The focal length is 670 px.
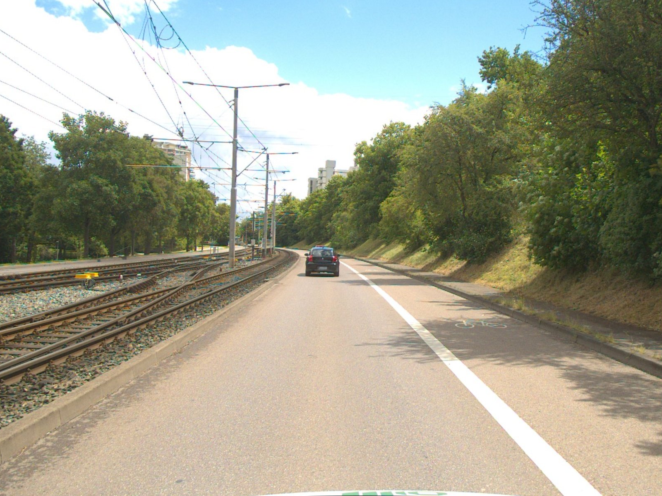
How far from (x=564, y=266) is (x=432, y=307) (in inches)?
158

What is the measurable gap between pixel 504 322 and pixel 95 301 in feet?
31.4

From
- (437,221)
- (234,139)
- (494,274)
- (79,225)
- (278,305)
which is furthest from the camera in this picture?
(79,225)

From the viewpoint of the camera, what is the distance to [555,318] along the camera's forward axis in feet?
41.5

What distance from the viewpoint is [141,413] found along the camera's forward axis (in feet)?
20.4

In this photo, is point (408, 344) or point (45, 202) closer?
point (408, 344)

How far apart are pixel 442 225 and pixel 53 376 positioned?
107 feet

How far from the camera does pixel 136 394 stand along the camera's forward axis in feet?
22.8

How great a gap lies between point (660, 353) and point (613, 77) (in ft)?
21.8

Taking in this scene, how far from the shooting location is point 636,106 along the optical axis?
1357 centimetres

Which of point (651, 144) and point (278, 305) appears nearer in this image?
point (651, 144)

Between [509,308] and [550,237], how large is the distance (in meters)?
3.95

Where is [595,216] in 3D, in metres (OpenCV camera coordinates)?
(6.21, -0.71, 15.43)

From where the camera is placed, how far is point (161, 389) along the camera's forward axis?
729cm

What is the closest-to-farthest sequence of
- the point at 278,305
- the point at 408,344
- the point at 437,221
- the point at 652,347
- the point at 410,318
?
the point at 652,347, the point at 408,344, the point at 410,318, the point at 278,305, the point at 437,221

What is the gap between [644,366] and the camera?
8558mm

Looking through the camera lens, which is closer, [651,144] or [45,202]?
[651,144]

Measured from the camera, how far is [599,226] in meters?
15.6

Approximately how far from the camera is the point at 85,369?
26.9 ft

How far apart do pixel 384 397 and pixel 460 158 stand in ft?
81.5

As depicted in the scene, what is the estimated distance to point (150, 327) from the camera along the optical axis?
40.4 feet

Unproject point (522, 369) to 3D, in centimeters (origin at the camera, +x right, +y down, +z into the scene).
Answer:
(245, 148, 845)

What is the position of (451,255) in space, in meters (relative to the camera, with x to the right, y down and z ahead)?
(7.00, 0.41, 38.62)
